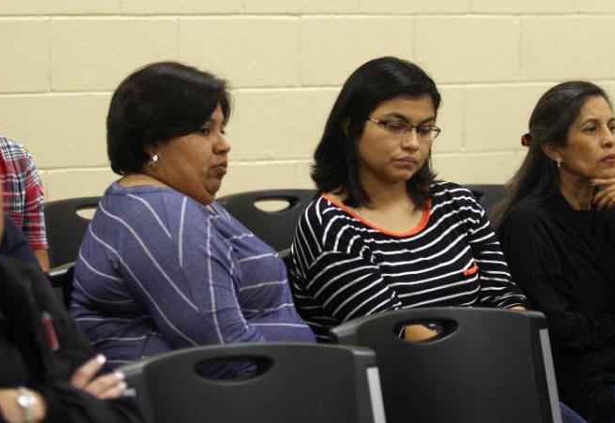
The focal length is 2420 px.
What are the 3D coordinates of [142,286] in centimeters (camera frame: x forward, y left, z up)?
(429, 29, -13)

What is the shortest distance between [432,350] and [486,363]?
13cm

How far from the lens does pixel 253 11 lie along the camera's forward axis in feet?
24.3

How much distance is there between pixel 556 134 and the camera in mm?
5807

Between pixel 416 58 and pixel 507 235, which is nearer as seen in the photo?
pixel 507 235

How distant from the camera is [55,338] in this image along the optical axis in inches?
125

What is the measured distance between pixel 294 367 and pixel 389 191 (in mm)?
1604

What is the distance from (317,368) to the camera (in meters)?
3.86

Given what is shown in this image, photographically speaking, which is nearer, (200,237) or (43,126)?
(200,237)

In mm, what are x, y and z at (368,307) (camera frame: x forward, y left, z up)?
(4981, -125, -197)

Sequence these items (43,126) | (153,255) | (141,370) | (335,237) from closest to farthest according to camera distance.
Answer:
(141,370) → (153,255) → (335,237) → (43,126)

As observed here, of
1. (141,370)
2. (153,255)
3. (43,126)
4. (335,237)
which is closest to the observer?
(141,370)

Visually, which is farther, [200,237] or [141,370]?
[200,237]

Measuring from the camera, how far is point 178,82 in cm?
467

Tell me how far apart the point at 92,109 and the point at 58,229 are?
881 millimetres

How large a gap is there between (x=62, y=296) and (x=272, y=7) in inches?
105

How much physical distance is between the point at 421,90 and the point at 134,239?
1.19 meters

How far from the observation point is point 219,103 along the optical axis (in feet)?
15.6

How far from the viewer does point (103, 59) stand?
707cm

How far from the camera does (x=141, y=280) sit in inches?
169

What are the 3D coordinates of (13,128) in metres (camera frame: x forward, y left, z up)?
(6.93, 0.84, 0.24)

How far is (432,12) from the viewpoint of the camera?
25.9 ft

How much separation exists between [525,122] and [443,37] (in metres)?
0.51
